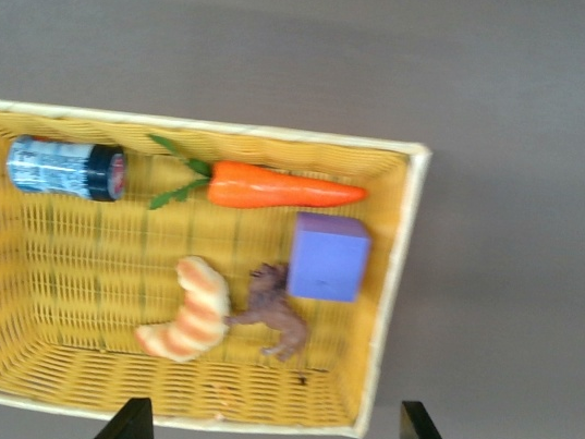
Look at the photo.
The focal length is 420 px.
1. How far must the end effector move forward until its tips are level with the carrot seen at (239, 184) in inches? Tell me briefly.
Around 8.4 inches forward.
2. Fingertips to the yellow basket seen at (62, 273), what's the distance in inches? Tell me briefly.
14.0 inches.
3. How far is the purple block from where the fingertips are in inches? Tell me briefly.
The gap is 8.3 inches.
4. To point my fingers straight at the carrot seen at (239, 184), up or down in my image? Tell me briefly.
Should be up.
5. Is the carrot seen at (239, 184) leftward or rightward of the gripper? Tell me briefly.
left
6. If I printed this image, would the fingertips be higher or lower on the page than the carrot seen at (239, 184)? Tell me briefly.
In the image, the fingertips appear lower than the carrot seen at (239, 184).
